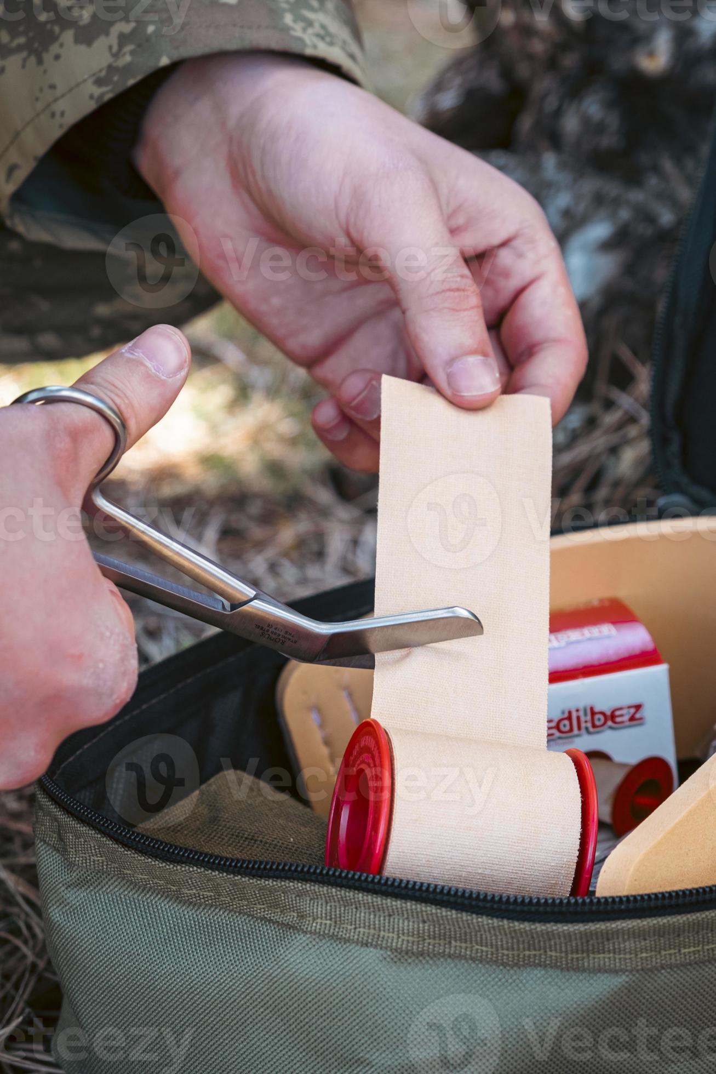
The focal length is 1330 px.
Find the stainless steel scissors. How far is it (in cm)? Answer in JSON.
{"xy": [242, 596], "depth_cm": 32.7}
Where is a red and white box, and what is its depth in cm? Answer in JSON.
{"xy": [608, 685], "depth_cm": 38.6}
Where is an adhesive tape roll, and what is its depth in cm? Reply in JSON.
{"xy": [464, 691], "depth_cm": 34.6}
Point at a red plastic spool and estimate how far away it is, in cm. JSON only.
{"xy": [377, 807], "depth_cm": 31.1}
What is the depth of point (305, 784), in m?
0.391
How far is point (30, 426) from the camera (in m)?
0.290
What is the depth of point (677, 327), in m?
0.478
